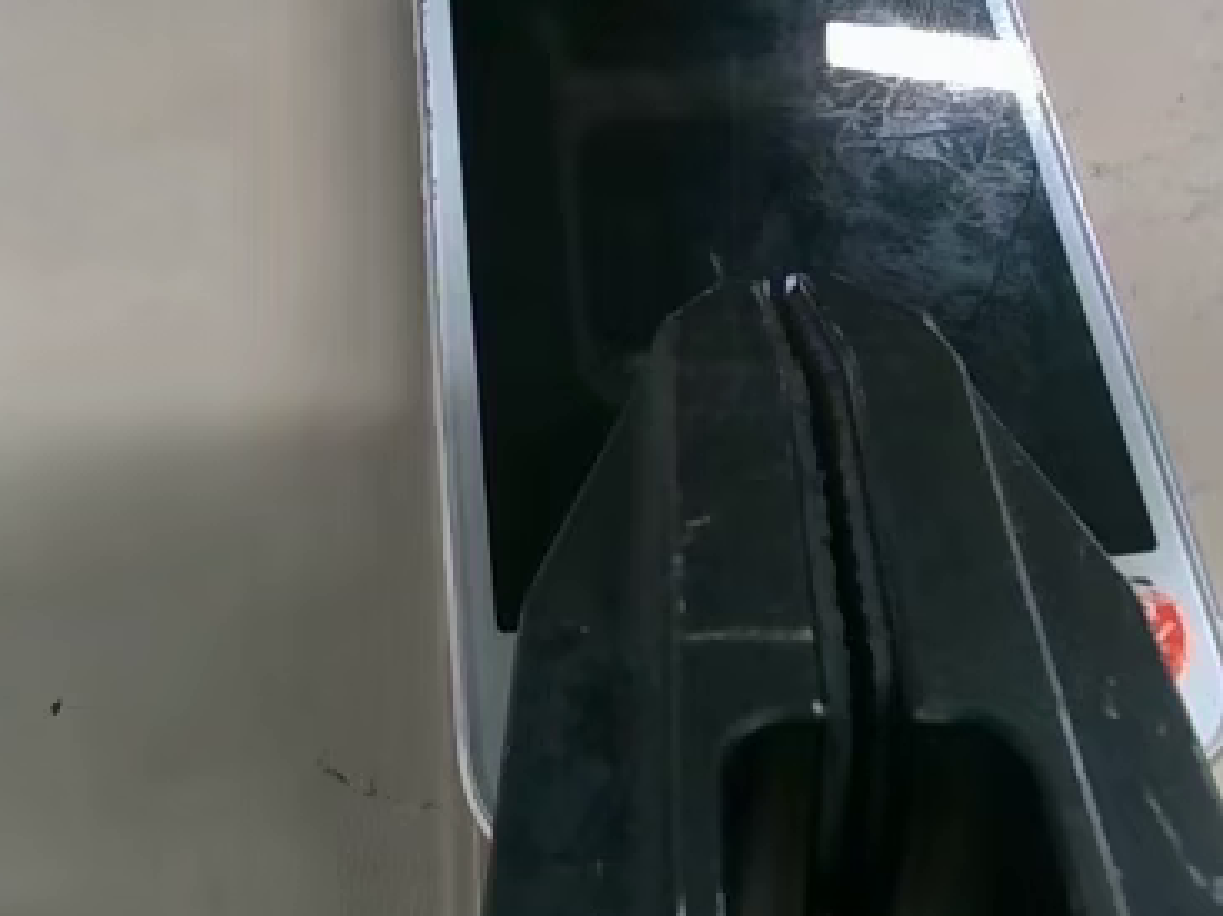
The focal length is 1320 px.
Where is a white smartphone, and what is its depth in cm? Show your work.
Location: (728, 41)
Edges: (430, 257), (1077, 192)
Apparent span = sqrt((1077 - 430)**2 + (257 - 192)**2) = 650 px
Real span ~ 5.5 cm
Depth = focal length * real span / apparent span = 1320 * 5.5 / 650 = 11.2 cm
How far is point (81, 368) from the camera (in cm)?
11.4
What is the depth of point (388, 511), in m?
0.108
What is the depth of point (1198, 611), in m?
0.094
